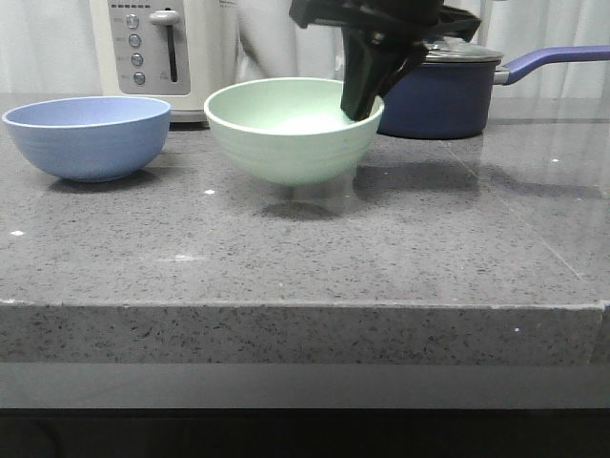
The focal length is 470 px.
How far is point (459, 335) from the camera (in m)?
0.250
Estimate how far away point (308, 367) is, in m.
0.283
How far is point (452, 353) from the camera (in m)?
0.255
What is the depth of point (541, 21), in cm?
81.8
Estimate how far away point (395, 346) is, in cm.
25.3
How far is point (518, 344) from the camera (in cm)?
25.1
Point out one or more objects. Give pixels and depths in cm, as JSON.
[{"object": "white curtain", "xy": [48, 47], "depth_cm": 79.9}]
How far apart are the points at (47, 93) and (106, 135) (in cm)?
58.4
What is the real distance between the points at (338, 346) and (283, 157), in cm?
12.8
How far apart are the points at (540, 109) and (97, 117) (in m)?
0.752
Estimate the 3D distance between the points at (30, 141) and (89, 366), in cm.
18.7
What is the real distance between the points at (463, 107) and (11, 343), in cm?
48.5
